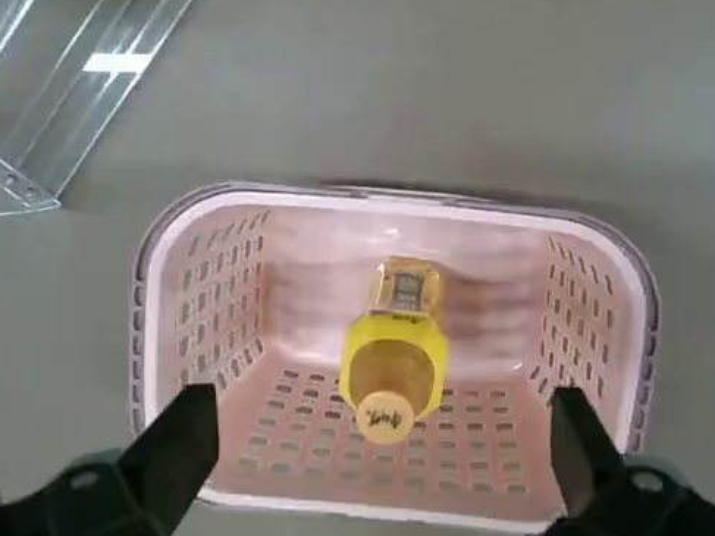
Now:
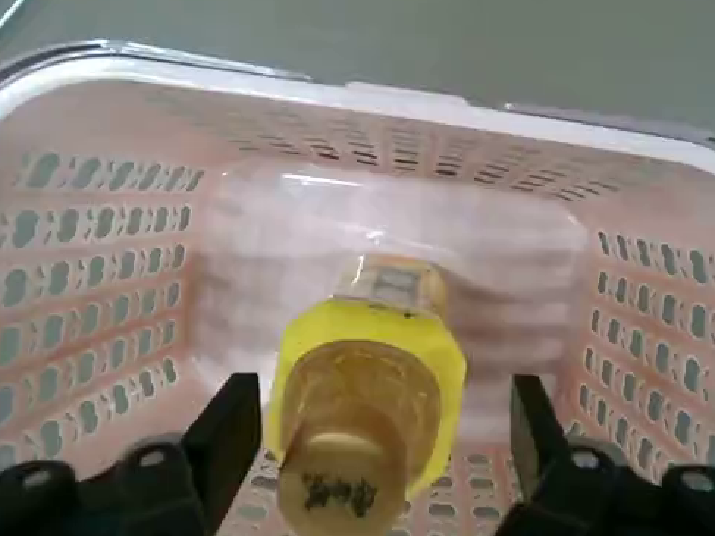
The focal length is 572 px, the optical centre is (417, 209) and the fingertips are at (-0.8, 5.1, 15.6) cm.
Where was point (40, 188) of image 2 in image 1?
[193, 255]
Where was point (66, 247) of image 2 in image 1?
[204, 283]
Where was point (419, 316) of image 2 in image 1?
[420, 321]
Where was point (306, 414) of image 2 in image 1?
[363, 381]
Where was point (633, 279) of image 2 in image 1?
[567, 273]
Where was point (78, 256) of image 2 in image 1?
[209, 286]
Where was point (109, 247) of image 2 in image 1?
[223, 276]
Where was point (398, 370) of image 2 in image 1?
[411, 354]
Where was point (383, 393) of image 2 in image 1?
[401, 369]
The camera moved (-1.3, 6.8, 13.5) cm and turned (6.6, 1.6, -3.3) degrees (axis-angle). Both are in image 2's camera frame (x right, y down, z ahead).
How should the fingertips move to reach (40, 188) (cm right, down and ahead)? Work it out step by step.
Same point in image 1: (193, 255)
Lens distortion: small
Corrected for the turn = (193, 255) rotated by (-6.6, -1.6, 3.3) degrees = (167, 309)
Parallax in x = 167 − 40 = 127 px
Pixels from centre = 167 − 417 = -250 px
Depth = (focal length × move right − pixels from centre × move ahead) / parallax = (572 × (-1.3) − (-250) × 13.5) / 127 = (-743.6 − (-3375)) / 127 = 2631.4 / 127 = 20.7 cm
Right of the camera ≈ -13.8 cm
Down from the camera ≈ -0.8 cm
From the fingertips = (right, down, depth) − fingertips = (-13.8, -0.8, 20.7) − (-0.8, 5.1, 15.6) = (-13.0, -5.9, 5.1) cm
Between the fingers? no
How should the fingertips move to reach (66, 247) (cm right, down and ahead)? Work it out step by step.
Same point in image 1: (204, 283)
Lens distortion: small
Corrected for the turn = (204, 283) rotated by (-6.6, -1.6, 3.3) degrees = (175, 339)
Parallax in x = 175 − 66 = 109 px
Pixels from centre = 175 − 417 = -242 px
Depth = (focal length × move right − pixels from centre × move ahead) / parallax = (572 × (-1.3) − (-242) × 13.5) / 109 = (-743.6 − (-3267)) / 109 = 2523.4 / 109 = 23.2 cm
Right of the camera ≈ -14.4 cm
Down from the camera ≈ 1.6 cm
From the fingertips = (right, down, depth) − fingertips = (-14.4, 1.6, 23.2) − (-0.8, 5.1, 15.6) = (-13.6, -3.5, 7.6) cm
Between the fingers? no
